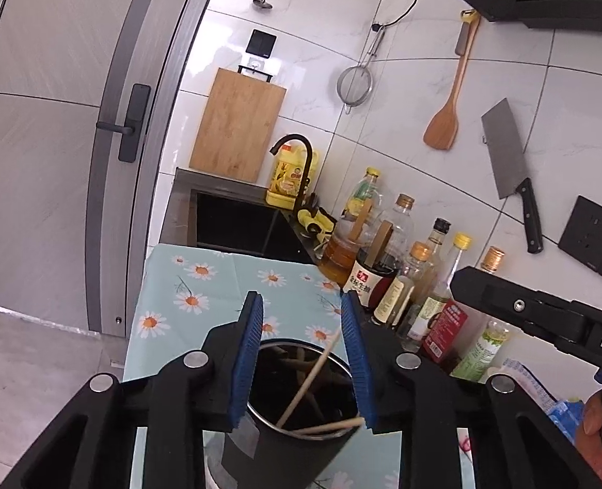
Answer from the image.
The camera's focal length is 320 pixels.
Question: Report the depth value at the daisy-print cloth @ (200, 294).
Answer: It's 54.7 cm away.

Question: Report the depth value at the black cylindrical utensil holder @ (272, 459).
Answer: It's 19.0 cm away.

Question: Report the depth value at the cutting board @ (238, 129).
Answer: It's 104.0 cm away.

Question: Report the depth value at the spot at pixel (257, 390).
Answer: It's 25.8 cm away.

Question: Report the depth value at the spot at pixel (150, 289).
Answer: It's 50.6 cm away.

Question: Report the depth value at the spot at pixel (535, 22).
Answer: It's 36.7 cm away.

